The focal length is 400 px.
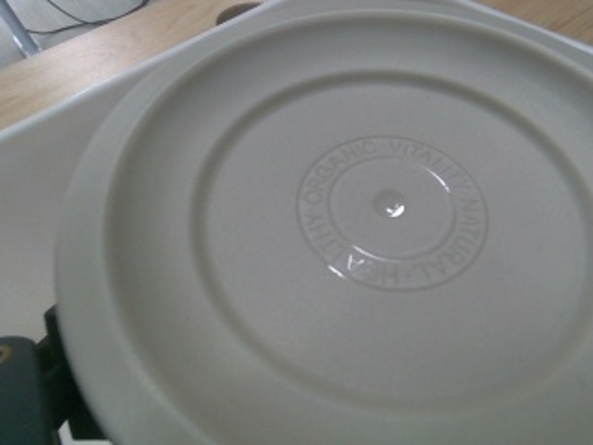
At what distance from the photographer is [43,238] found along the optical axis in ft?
0.450

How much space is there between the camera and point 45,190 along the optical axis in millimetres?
130

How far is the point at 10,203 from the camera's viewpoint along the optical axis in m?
0.125

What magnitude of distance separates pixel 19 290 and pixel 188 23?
26.8 cm

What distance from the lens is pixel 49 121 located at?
121 mm

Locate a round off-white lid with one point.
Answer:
(377, 251)

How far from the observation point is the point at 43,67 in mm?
316

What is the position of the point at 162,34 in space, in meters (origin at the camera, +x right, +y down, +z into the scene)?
(-0.106, -0.150, 0.328)

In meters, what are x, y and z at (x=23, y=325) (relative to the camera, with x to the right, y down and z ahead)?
(-0.095, 0.036, 0.146)

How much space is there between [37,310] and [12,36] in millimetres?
1774

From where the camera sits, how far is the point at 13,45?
1497 mm

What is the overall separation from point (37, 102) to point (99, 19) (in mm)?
1579

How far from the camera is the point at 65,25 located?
1.584m

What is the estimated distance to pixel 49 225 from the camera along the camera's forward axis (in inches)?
5.35
